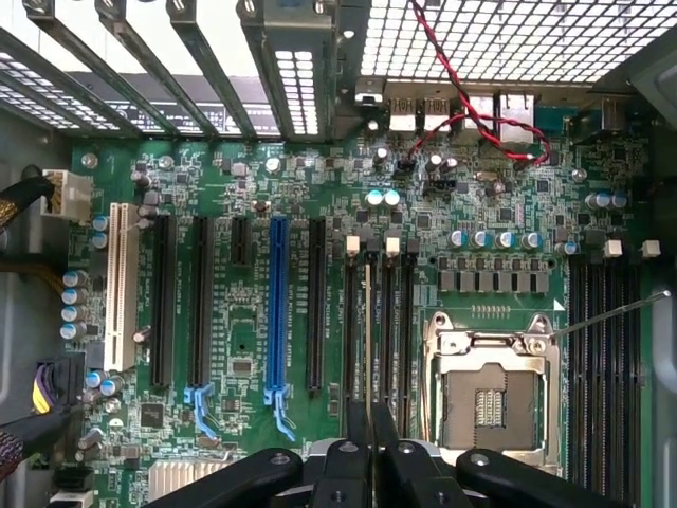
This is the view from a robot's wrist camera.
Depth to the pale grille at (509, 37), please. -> 159 mm
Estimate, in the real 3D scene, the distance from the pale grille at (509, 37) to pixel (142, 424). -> 252 mm
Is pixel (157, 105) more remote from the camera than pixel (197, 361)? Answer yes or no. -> no
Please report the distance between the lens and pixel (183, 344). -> 224 mm
